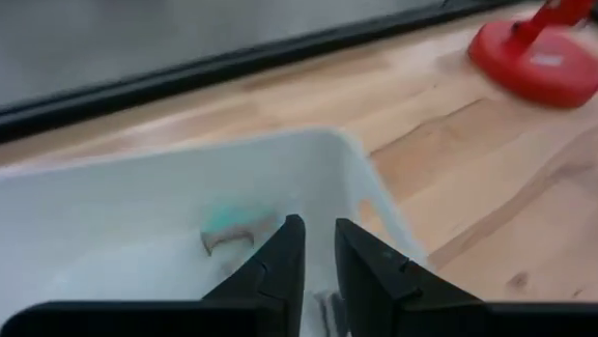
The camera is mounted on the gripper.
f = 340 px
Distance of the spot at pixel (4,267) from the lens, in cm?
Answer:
15.7 centimeters
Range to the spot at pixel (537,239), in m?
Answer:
0.280 meters
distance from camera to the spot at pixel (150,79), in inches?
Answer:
12.3 inches
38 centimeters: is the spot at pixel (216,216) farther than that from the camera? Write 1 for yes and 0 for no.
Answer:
0
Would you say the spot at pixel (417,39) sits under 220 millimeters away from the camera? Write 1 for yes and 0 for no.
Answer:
0
